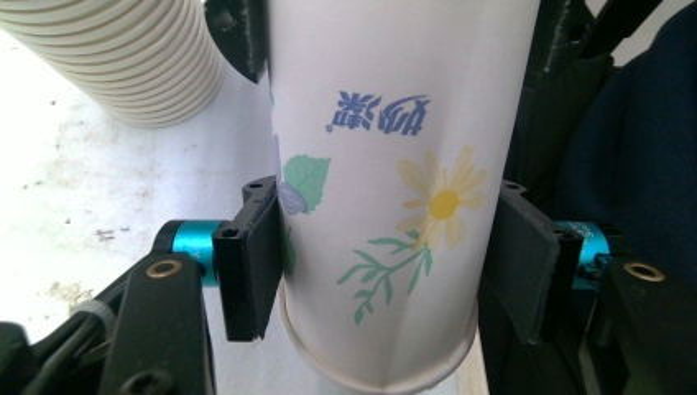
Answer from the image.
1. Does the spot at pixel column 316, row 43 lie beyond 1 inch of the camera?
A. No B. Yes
B.
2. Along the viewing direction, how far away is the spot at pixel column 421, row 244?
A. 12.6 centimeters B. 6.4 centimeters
B.
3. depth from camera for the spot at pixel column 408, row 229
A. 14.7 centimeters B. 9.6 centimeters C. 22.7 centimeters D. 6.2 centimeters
D.
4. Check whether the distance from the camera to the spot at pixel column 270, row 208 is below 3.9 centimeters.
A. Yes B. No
B.
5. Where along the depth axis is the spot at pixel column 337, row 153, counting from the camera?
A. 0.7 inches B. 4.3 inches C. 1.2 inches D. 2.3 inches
D.
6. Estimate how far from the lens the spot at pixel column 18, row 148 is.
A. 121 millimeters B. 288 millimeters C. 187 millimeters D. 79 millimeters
C.
